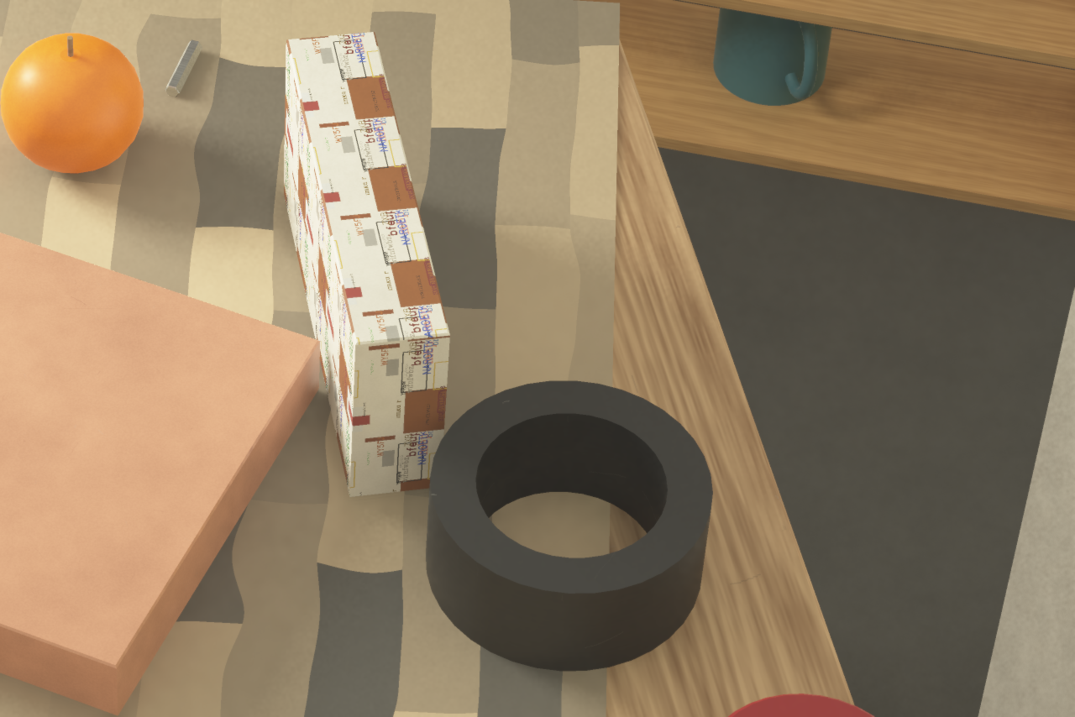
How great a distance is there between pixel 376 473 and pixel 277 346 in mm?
70

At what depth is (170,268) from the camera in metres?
1.713

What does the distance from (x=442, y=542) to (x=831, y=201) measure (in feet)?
4.617

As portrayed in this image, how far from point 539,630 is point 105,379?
212 millimetres

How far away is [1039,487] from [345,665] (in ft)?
2.229

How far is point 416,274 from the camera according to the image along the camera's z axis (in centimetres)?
159.0

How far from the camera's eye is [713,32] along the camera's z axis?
304.3cm

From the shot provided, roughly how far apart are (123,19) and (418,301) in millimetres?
307

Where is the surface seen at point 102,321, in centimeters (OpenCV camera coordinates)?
(-17.9, -1.5, 164.7)

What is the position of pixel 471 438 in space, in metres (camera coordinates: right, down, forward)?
(-0.026, 0.032, 1.592)

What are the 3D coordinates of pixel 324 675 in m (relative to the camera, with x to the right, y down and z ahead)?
(-0.083, 0.124, 1.567)

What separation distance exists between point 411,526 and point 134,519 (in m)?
0.117

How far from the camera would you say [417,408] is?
159.8 centimetres

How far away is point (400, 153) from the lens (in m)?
1.637

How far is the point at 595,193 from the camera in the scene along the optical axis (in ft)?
5.773

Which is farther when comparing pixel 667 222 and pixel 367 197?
pixel 667 222

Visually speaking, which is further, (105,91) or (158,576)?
(105,91)

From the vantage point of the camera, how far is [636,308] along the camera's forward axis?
1.715m

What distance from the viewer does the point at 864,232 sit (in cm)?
291.9

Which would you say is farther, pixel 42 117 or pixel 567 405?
pixel 42 117

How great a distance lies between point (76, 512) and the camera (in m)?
1.576
